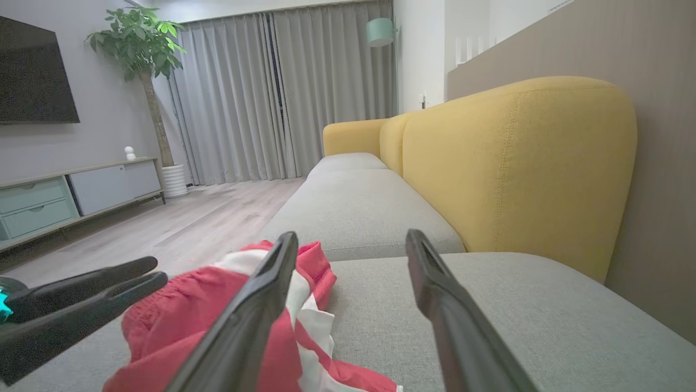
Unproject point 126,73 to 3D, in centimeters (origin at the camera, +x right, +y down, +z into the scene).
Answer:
(-234.6, -152.9, 273.6)

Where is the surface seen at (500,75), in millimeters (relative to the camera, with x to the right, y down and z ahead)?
(611, -569, 1058)

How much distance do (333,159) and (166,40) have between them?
7.329ft

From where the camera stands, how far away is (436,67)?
1.807m

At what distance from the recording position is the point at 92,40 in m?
2.314

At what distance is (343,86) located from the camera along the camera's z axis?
3.451 metres

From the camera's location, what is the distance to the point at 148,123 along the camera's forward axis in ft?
10.024

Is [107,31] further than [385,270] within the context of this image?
Yes

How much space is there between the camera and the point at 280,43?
3.307 meters

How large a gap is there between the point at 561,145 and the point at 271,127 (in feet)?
11.736

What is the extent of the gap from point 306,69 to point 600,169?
3.543 metres

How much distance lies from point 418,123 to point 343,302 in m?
1.081

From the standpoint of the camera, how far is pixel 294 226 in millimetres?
730

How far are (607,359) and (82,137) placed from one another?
3415 millimetres

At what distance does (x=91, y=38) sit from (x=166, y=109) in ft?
3.780

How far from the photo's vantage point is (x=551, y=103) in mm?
502

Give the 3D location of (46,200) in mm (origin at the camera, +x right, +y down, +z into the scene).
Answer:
(-1985, -113, 1669)

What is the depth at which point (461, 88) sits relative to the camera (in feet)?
4.828

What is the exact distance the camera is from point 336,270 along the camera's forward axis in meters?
0.450

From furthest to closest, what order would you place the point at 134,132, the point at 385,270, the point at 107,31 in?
1. the point at 134,132
2. the point at 107,31
3. the point at 385,270

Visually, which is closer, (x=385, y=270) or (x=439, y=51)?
(x=385, y=270)

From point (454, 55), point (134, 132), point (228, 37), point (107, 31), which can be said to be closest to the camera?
point (454, 55)

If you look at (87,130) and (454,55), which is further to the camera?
(87,130)
